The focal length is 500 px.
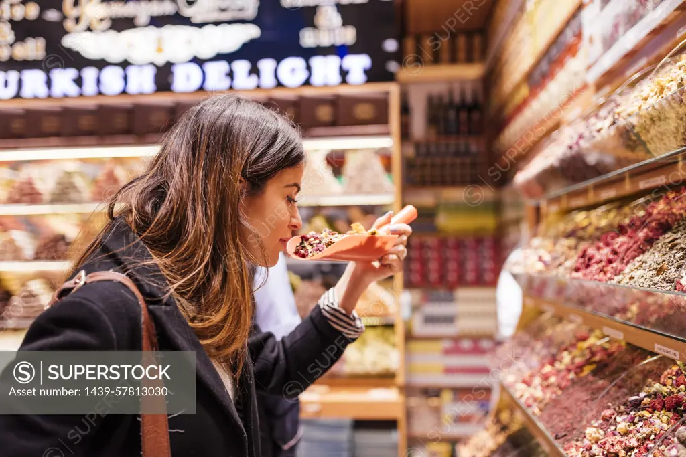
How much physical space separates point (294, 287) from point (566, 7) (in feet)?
8.00

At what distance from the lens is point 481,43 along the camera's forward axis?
4387 mm

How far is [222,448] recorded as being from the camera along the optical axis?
1.08 meters

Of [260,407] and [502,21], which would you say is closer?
[260,407]

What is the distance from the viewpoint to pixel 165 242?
1.11m

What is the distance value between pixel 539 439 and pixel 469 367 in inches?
100

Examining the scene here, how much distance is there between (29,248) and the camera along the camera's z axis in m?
3.70

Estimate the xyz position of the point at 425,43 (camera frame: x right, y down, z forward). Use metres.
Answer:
(0.76, -1.69, 4.61)

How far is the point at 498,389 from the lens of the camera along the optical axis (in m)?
2.95

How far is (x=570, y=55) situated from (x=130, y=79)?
3114 millimetres

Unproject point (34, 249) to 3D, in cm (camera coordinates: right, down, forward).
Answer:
(-226, 16, 370)

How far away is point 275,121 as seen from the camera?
1260mm

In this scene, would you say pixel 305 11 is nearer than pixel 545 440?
No

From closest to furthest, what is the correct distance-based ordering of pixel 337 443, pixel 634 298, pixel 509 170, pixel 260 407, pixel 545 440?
pixel 634 298
pixel 545 440
pixel 260 407
pixel 337 443
pixel 509 170

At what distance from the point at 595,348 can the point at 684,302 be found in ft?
2.84

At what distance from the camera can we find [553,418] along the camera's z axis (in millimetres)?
1530

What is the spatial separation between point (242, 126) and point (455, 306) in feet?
11.3

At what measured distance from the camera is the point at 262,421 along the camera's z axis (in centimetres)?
207

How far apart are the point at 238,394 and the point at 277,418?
96 centimetres

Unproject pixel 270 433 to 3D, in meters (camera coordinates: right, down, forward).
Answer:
(-0.31, 0.88, 2.16)

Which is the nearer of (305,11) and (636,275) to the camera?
(636,275)

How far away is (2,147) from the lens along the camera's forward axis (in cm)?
388

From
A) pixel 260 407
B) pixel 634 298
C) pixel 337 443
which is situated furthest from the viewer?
pixel 337 443
